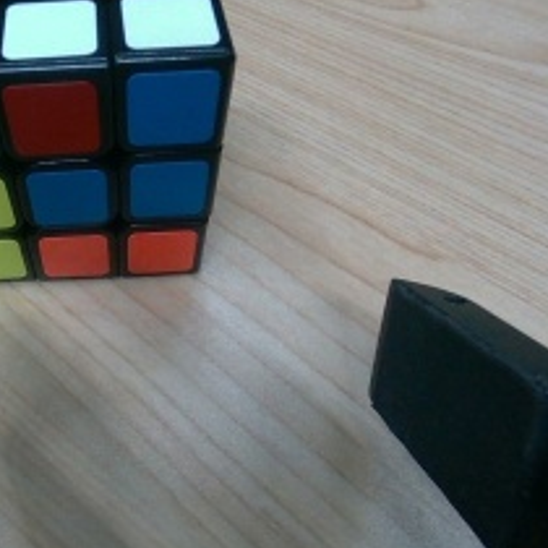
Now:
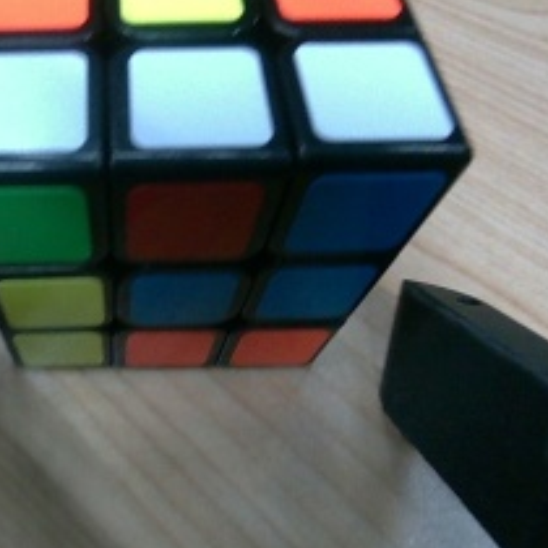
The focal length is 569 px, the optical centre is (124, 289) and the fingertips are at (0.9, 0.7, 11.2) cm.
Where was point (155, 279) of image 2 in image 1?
[42, 176]
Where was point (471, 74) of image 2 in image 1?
[343, 56]
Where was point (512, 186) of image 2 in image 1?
[372, 138]
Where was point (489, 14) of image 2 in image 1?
[362, 11]
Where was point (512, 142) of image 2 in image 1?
[375, 105]
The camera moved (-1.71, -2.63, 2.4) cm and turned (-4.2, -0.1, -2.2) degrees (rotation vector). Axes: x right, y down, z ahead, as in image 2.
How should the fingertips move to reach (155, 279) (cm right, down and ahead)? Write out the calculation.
Same point in image 1: (42, 176)
Lens distortion: small
With the camera's turn undone = (42, 176) rotated by (4.2, 0.1, 2.2) degrees = (47, 129)
Disparity in y = 129 - 279 = -150 px
Pixels from centre = 129 - 289 = -160 px
Depth = (focal length * move down - pixels from centre * move ahead) / disparity = (569 * (-2.63) - (-160) * 2.4) / (-150) = (-1496.47 - (-384)) / (-150) = -1112.47 / (-150) = 7.4 cm
Right of the camera = (x - centre x) * depth / focal length = (155 - 124) * 7.4 / 569 = 0.4 cm
Down from the camera = (y - centre y) * depth / focal length = (279 - 289) * 7.4 / 569 = -0.1 cm
From the fingertips = (right, down, depth) - fingertips = (0.4, -0.1, 7.4) - (0.9, 0.7, 11.2) = (-0.5, -0.8, -3.8) cm
Between the fingers? no
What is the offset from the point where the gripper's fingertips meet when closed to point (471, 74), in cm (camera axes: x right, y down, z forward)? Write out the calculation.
Same point in image 1: (343, 56)
Lens distortion: small
With the camera's turn undone = (343, 56) rotated by (4.2, 0.1, 2.2) degrees = (361, 15)
Disparity in x = 361 - 471 = -110 px
Pixels from centre = 361 - 124 = 237 px
Depth = (focal length * move right - pixels from centre * move ahead) / disparity = (569 * (-1.71) - 237 * 2.4) / (-110) = (-972.99 - 568.8) / (-110) = -1541.79 / (-110) = 14.0 cm
Right of the camera = (x - centre x) * depth / focal length = (471 - 124) * 14.0 / 569 = 8.5 cm
Down from the camera = (y - centre y) * depth / focal length = (74 - 289) * 14.0 / 569 = -5.3 cm
From the fingertips = (right, down, depth) - fingertips = (8.5, -5.3, 14.0) - (0.9, 0.7, 11.2) = (7.6, -6.0, 2.8) cm
Between the fingers? no
